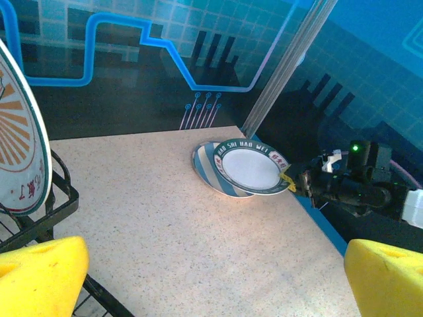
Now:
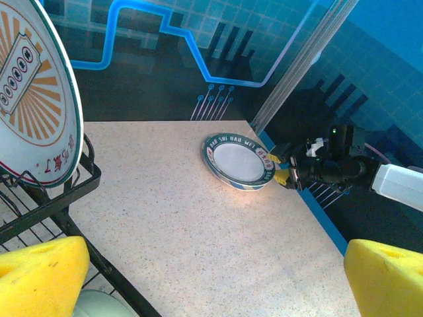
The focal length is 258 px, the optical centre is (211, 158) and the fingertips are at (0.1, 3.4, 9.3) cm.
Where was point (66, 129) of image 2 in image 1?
[36, 154]
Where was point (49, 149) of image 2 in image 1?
[23, 175]
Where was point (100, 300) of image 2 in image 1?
out of view
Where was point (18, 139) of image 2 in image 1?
out of view
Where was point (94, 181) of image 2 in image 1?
[72, 205]
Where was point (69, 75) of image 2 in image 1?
[29, 98]
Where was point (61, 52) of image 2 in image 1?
[18, 76]
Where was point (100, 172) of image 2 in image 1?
[77, 195]
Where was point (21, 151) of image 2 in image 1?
out of view
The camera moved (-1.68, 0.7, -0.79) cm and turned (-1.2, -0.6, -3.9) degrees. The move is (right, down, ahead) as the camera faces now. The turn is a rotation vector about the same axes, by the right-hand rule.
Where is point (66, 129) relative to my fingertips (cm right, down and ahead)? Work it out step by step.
Same point in image 1: (36, 154)
Lens distortion: small
With the camera's turn undone = (36, 154) rotated by (1.2, 0.6, 3.9) degrees = (41, 137)
Parallax in x = 41 - 66 = -25 px
Pixels from centre = 41 - 211 = -170 px
Depth = (focal length * move right - pixels from centre * move ahead) / parallax = (258 * (-1.68) - (-170) * (-0.79)) / (-25) = (-433.44 - 134.3) / (-25) = -567.74 / (-25) = 22.7 cm
Right of the camera: about -12.9 cm
Down from the camera: about -2.5 cm
Offset = (right, down, depth) - fingertips = (-12.9, -2.5, 22.7) - (0.1, 3.4, 9.3) = (-13.0, -5.9, 13.4) cm
Is that point where the fingertips would close? no
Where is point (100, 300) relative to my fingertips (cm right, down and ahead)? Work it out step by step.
Same point in image 1: out of view, so can't triangulate
Depth by eye: about 26.5 cm
Right of the camera: about -11.5 cm
Down from the camera: about 14.9 cm
Offset = (right, down, depth) - fingertips = (-11.5, 14.9, 26.5) - (0.1, 3.4, 9.3) = (-11.6, 11.5, 17.2) cm
Is that point where the fingertips would close? no
